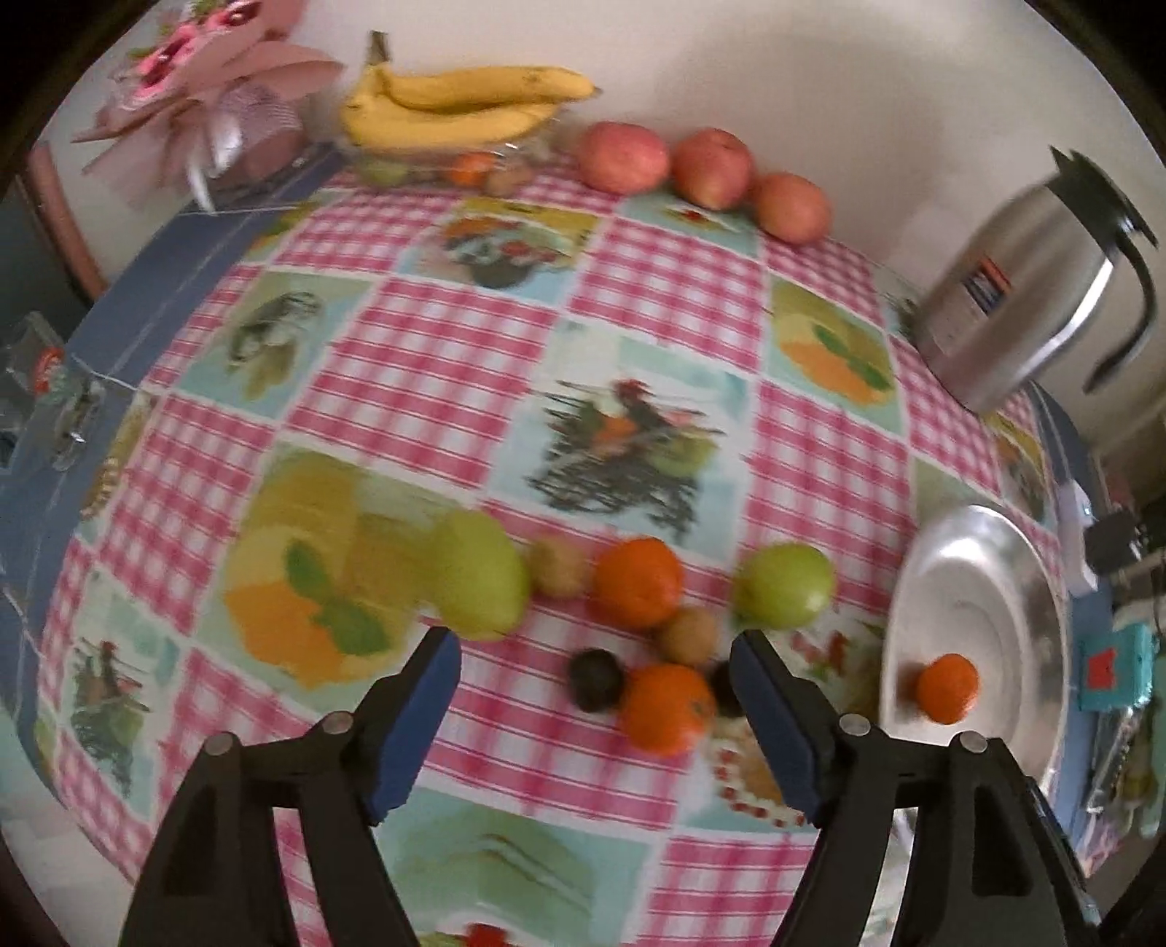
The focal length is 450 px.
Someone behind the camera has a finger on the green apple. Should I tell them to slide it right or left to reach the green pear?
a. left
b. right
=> a
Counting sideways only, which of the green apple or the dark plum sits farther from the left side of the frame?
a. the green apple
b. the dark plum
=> a
